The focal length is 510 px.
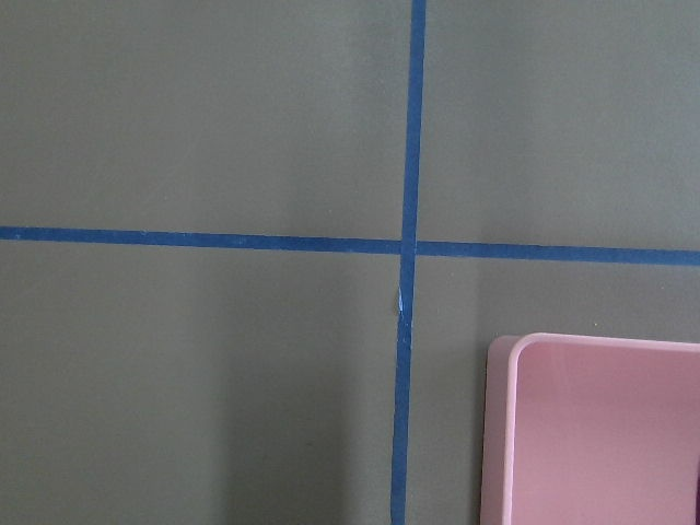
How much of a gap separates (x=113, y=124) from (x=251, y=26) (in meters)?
0.12

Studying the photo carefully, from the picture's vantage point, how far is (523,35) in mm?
356

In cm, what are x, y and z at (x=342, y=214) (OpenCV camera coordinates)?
(-0.6, -3.3, 35.8)

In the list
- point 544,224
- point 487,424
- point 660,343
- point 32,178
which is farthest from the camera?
point 32,178

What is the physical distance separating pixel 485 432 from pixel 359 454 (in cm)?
8.6

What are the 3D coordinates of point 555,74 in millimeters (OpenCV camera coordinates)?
(142, -130, 353)

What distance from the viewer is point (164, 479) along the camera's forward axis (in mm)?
355

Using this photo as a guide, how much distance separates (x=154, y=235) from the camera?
1.206 ft

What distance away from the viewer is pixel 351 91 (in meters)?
0.36

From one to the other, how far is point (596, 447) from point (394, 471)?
135 millimetres

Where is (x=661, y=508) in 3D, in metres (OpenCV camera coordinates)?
(0.203, 0.162, 0.329)

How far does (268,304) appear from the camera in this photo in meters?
0.36

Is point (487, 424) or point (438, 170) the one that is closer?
point (487, 424)

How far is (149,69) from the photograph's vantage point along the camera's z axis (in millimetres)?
375

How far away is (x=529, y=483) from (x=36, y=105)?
446 mm

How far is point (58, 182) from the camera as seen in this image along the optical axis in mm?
375

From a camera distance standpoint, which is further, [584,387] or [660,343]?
[584,387]

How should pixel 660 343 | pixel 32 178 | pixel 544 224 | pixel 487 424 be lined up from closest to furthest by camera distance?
1. pixel 660 343
2. pixel 487 424
3. pixel 544 224
4. pixel 32 178

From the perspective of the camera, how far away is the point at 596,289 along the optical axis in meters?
0.34

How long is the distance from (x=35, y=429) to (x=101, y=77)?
0.26 meters

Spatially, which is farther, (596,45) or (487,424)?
(596,45)

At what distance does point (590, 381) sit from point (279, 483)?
0.22 metres

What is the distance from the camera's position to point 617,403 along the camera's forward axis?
13.20 inches
